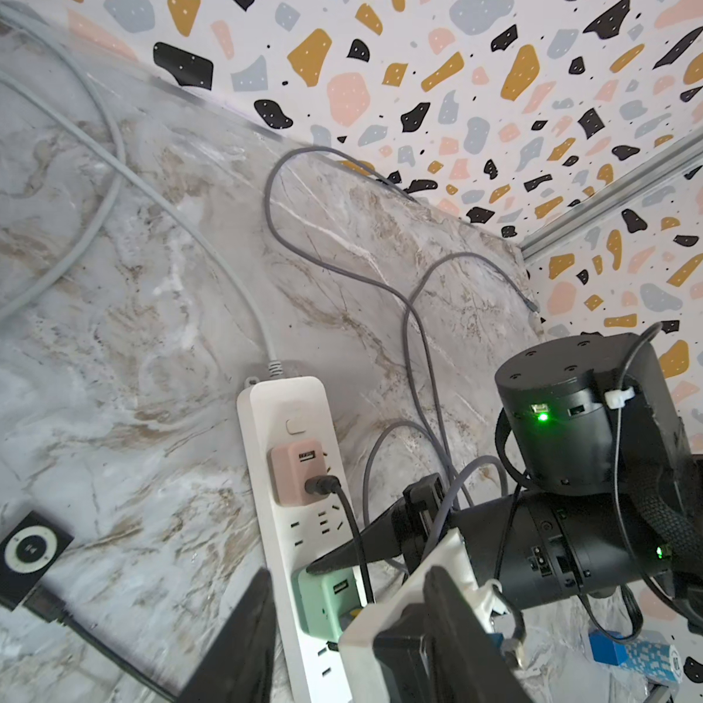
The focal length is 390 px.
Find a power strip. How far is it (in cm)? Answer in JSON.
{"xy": [283, 408], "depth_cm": 31.7}
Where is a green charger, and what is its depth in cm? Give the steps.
Location: (327, 594)
Endpoints: (327, 574), (328, 641)
Size in the image = √((328 − 327)² + (641 − 574)²) = 67 px
Real size ≈ 4.1 cm
Distance = focal length × real size ÷ size in the image = 390 × 4.1 ÷ 67 = 23.9 cm
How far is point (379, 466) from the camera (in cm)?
40.1
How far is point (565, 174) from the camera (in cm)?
63.4
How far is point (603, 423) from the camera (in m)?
0.17
